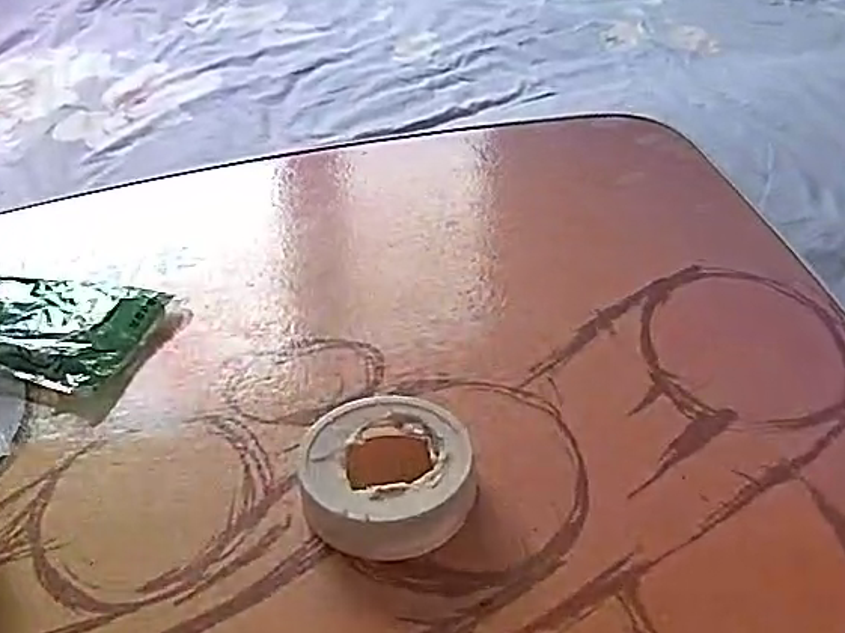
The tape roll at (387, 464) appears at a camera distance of 8in.
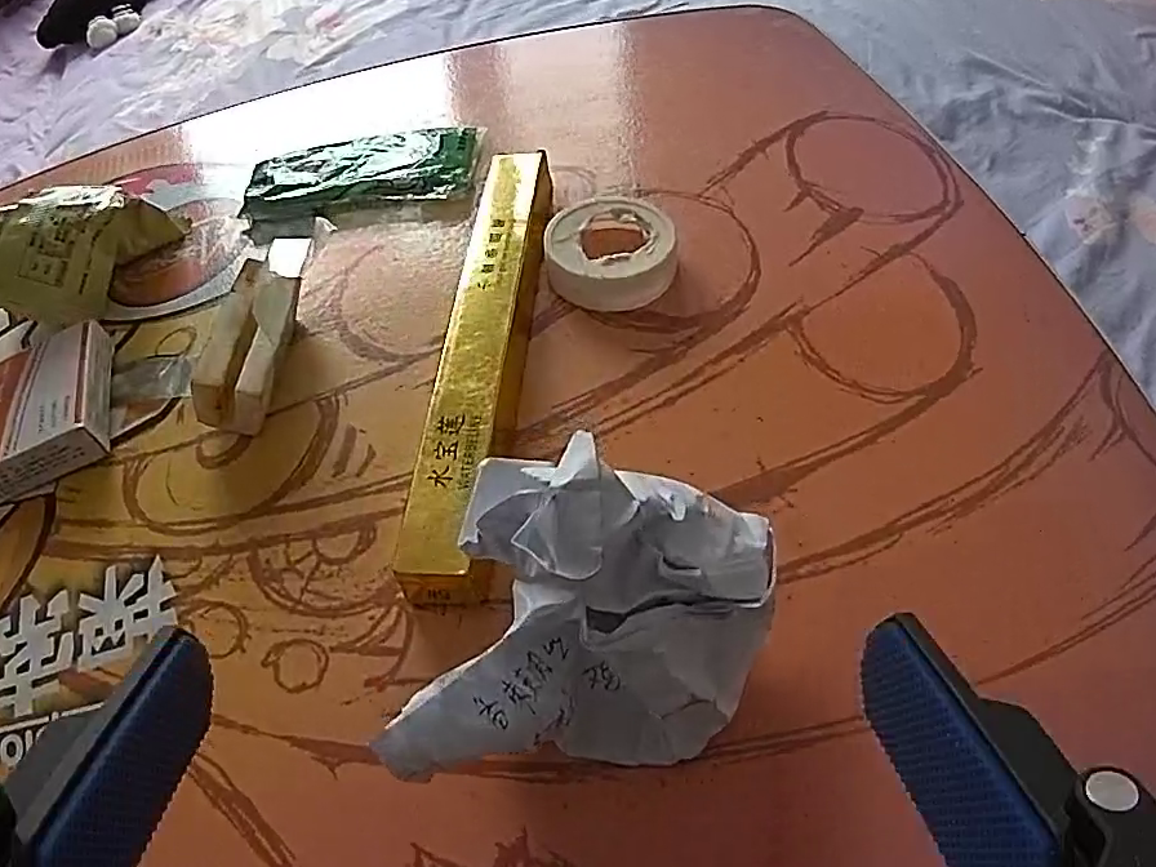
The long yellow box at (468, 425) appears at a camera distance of 7in.
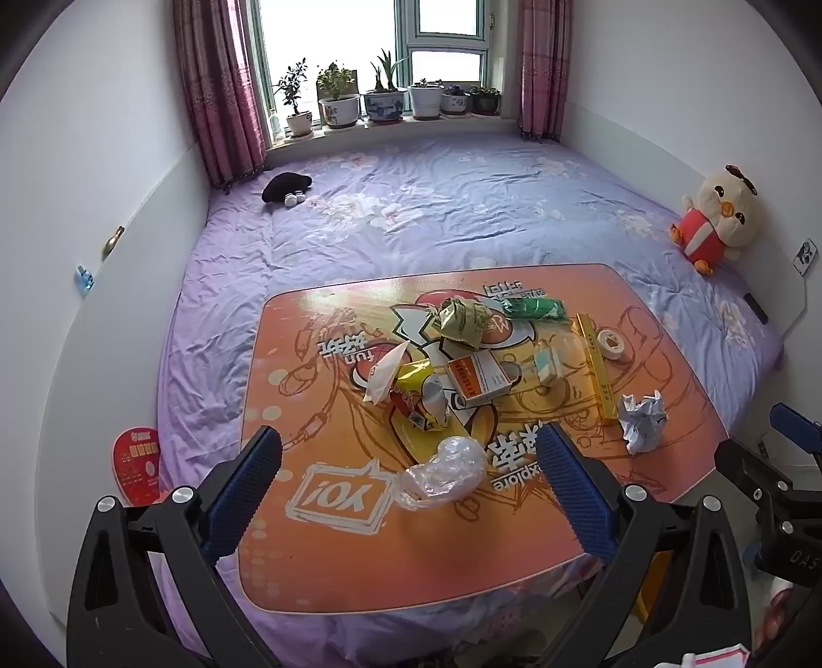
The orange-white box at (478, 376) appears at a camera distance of 12in.
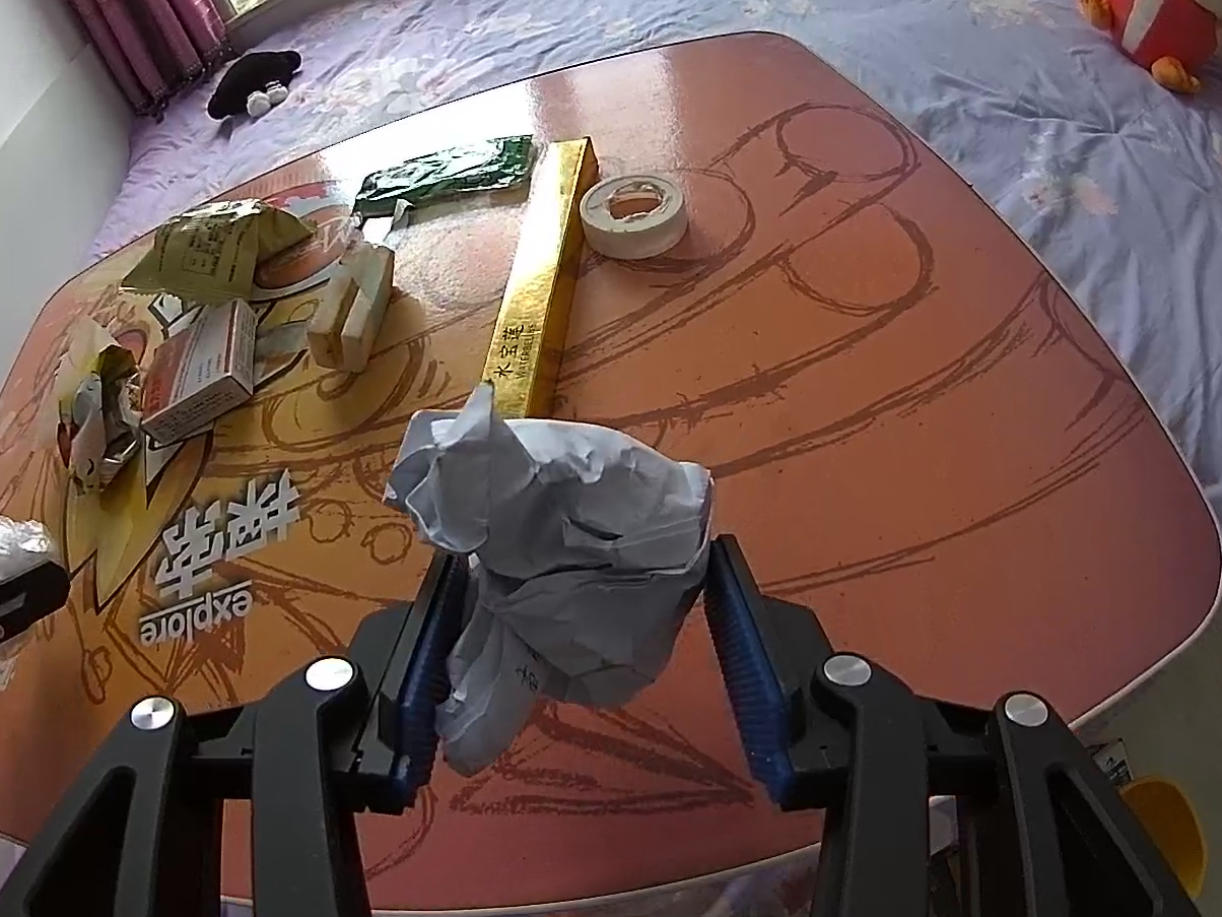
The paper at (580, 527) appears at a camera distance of 4in.
